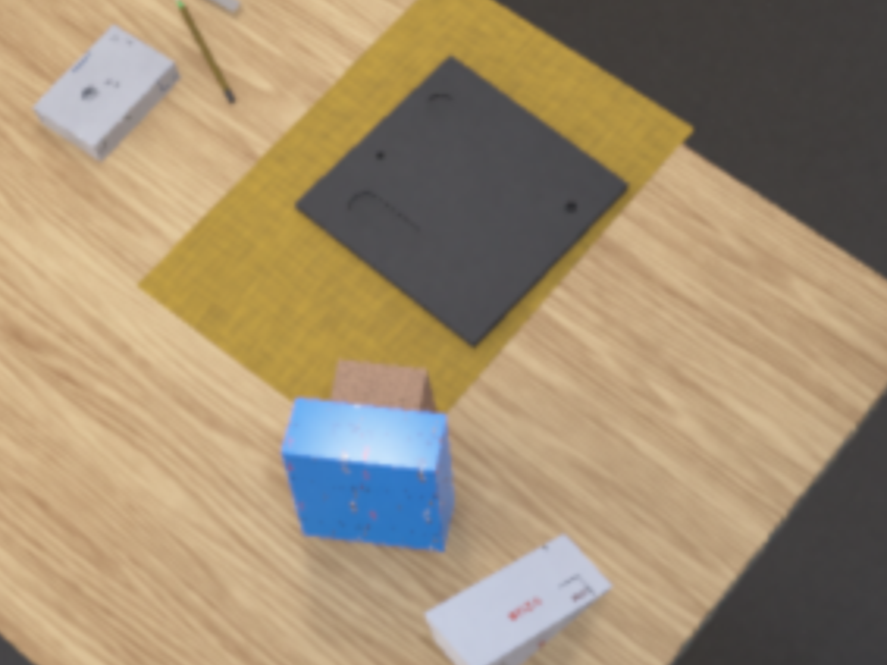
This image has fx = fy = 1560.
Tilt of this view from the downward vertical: 26 degrees
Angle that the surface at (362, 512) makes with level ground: 78 degrees
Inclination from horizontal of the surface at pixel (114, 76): 2 degrees
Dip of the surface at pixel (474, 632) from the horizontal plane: 31 degrees
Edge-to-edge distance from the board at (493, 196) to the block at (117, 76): 16.1 cm
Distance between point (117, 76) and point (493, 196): 33.5 cm
